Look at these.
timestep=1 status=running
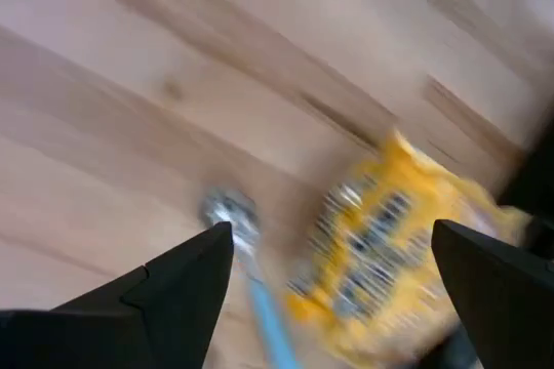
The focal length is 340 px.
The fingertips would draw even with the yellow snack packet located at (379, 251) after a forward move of 4.7 centimetres.
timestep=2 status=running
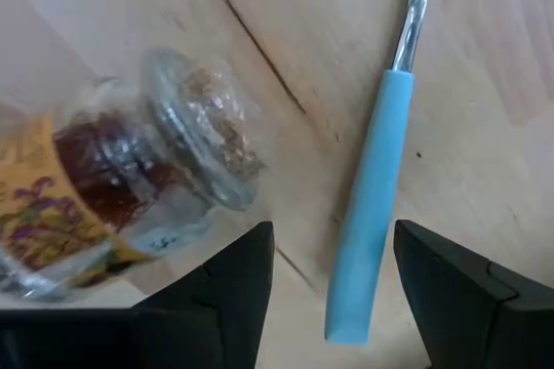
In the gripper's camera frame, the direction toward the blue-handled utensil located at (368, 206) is up.
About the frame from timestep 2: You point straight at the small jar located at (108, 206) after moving 5.1 centimetres left and 2.7 centimetres up.
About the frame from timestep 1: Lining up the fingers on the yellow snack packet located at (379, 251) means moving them 2.3 centimetres right and 3.5 centimetres down.
